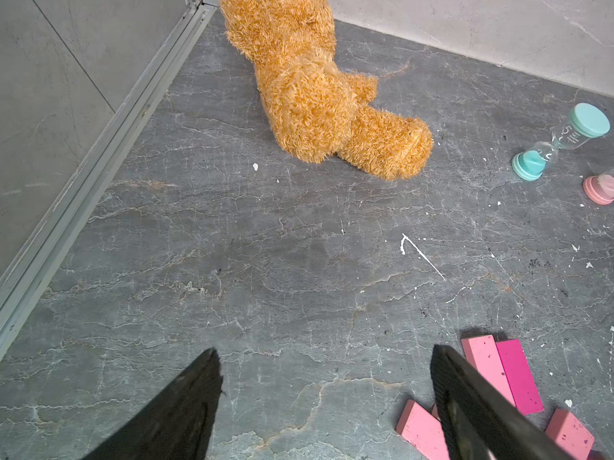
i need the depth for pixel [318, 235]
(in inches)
About 11.9 inches.
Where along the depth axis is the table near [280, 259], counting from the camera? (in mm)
About 290 millimetres.
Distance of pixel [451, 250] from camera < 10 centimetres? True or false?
False.
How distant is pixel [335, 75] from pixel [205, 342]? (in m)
About 0.248 metres.
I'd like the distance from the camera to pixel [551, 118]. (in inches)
About 15.5 inches.
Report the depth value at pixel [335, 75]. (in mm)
About 177 millimetres.
